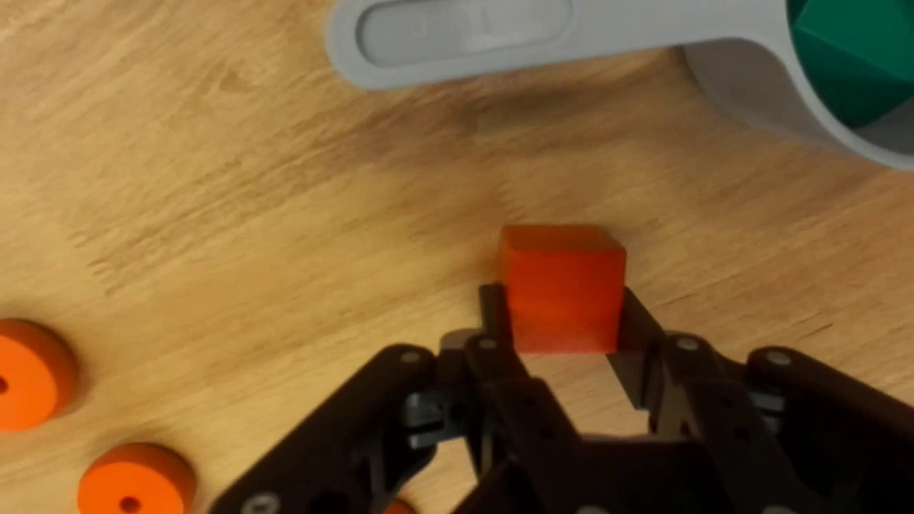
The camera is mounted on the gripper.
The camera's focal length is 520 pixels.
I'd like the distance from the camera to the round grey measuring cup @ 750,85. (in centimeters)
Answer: approximately 12.1 centimeters
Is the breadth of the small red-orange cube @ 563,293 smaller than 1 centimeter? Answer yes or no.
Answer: no
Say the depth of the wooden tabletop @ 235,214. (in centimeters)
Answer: approximately 16.4 centimeters
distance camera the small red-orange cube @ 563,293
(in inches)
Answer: approximately 5.9 inches
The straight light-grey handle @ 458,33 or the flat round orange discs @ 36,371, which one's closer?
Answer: the straight light-grey handle
